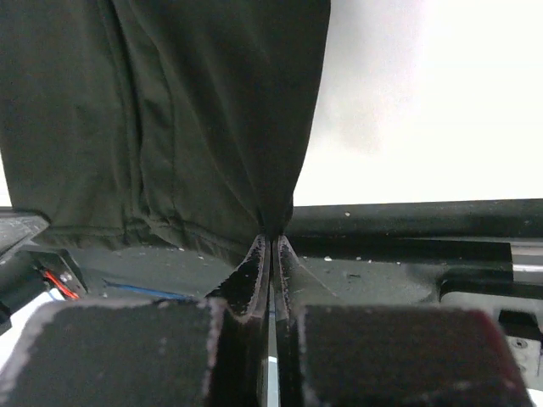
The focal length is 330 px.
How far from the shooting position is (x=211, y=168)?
217mm

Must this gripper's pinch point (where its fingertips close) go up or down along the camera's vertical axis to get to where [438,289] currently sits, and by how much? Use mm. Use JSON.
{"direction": "down", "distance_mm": 37}

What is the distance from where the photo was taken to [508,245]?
0.550ft

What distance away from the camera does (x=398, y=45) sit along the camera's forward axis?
0.140m

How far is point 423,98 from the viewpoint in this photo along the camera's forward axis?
14.6 cm

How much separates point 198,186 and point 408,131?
13.9 cm

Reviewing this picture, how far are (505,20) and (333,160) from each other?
0.304ft

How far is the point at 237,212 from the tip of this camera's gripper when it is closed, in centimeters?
7.5

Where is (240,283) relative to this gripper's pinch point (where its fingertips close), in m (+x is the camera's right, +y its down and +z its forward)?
(-0.007, 0.006, -0.060)

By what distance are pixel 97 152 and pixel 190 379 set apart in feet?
0.887

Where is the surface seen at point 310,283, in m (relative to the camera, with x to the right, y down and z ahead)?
(0.011, 0.023, 0.090)

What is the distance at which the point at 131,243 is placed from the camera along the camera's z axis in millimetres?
304

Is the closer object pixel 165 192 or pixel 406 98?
pixel 406 98

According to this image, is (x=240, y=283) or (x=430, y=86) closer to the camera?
(x=240, y=283)

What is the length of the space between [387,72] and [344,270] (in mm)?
123

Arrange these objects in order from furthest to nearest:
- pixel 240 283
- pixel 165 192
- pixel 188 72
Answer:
pixel 165 192 → pixel 188 72 → pixel 240 283

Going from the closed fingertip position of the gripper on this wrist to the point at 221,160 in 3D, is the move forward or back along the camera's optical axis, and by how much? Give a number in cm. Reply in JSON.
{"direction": "forward", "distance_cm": 5.3}

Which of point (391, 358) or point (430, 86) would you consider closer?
point (391, 358)

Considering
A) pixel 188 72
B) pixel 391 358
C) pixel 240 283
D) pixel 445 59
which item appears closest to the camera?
pixel 391 358

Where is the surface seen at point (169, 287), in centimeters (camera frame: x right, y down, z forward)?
(-10.1, 9.0, 33.2)

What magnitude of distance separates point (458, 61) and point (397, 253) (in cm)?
10.7

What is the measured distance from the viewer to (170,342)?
31 millimetres

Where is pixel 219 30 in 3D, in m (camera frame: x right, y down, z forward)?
(-0.025, -0.083, 0.165)

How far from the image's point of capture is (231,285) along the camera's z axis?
8.9 cm

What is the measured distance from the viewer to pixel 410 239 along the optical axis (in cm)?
19.3

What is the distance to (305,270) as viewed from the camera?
0.100m

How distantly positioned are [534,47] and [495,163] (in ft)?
0.156
